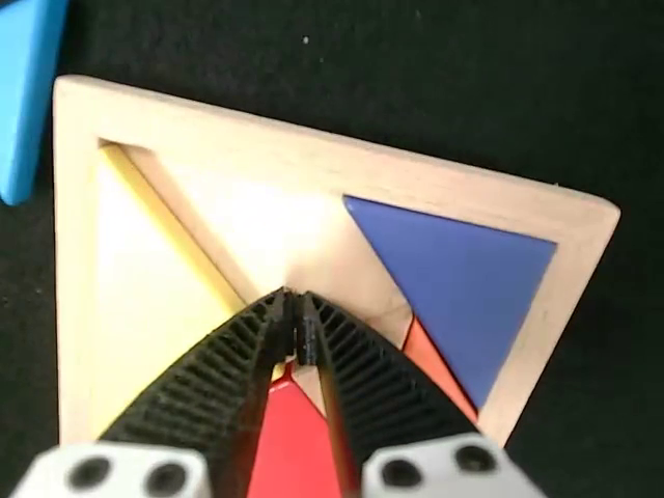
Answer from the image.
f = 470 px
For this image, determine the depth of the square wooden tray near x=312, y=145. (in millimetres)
The square wooden tray near x=312, y=145 sits about 99 millimetres away.
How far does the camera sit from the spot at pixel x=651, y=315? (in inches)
4.6 inches, roughly.
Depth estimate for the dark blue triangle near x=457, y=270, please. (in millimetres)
Somewhere near 107 millimetres.
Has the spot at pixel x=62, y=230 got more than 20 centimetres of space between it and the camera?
No.
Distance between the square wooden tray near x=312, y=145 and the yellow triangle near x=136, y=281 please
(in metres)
Looks like 0.054 metres.
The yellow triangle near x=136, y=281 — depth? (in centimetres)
Roughly 11.4 centimetres.
